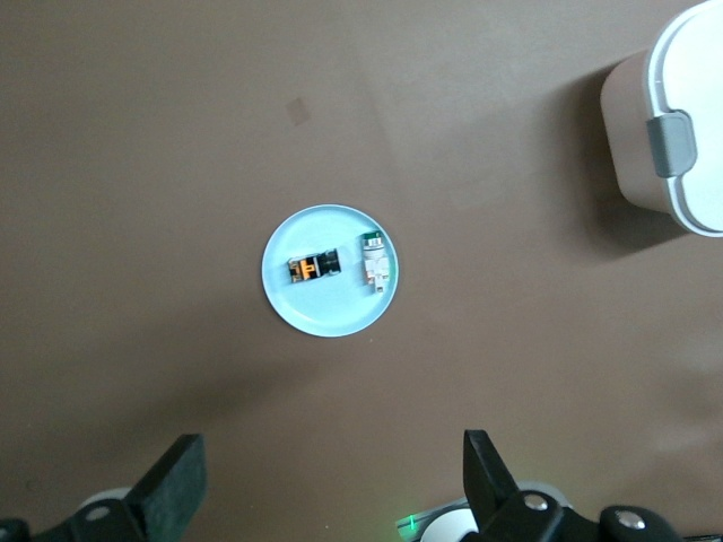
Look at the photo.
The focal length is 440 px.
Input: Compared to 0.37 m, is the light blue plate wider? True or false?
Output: False
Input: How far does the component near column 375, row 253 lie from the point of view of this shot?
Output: Around 0.578 m
